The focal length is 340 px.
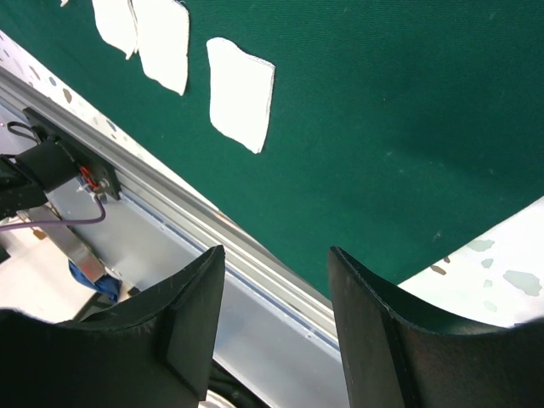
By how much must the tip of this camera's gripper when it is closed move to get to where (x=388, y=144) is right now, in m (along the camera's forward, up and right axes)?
(0.026, 0.052, 0.059)

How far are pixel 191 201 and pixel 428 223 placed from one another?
255 mm

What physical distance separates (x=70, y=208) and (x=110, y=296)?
5.131ft

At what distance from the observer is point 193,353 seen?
0.307 ft

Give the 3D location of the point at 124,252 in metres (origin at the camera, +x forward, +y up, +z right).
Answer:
(0.704, -0.092, -0.326)

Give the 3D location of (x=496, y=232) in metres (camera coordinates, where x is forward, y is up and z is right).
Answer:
(0.171, -0.012, 0.113)

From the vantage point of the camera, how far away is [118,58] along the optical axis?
27.4 centimetres

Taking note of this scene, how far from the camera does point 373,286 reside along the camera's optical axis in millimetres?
94

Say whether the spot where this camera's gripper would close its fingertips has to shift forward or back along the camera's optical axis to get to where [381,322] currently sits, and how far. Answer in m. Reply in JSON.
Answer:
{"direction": "back", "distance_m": 0.079}

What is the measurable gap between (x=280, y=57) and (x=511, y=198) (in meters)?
0.14

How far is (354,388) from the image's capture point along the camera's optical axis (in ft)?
0.32

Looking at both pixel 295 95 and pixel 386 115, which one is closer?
pixel 386 115

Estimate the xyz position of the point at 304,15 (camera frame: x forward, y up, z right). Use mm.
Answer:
(160, 93, 12)

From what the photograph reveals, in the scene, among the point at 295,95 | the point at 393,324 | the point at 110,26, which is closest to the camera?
the point at 393,324

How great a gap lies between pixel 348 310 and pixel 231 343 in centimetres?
59.7

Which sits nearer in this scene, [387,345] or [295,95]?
[387,345]

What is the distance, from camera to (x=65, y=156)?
467 millimetres

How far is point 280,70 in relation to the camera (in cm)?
18.7

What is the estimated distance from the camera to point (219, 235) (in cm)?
37.7

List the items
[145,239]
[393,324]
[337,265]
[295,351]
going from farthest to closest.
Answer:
[145,239] > [295,351] > [337,265] > [393,324]

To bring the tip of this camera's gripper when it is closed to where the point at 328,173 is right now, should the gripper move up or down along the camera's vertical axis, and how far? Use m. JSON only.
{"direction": "up", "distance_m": 0.041}

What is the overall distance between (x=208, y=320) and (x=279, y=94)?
0.14 m

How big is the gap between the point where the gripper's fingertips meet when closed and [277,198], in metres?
0.12

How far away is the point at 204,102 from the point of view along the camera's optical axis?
244 millimetres

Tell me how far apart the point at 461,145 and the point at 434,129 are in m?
0.01

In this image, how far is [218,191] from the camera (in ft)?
1.02

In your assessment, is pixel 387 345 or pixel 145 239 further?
pixel 145 239
